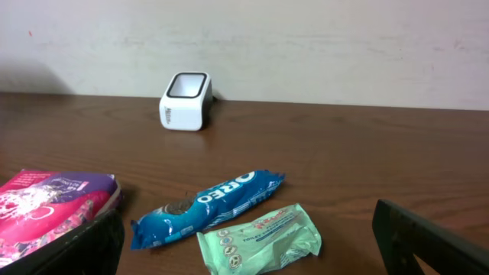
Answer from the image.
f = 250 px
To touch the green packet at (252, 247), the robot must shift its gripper 0.01 meters to the right, 0.12 meters down and 0.10 meters forward.
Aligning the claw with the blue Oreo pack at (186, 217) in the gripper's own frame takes 0.06 meters to the left and 0.12 meters down.
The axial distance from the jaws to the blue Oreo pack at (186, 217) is 0.14 meters.
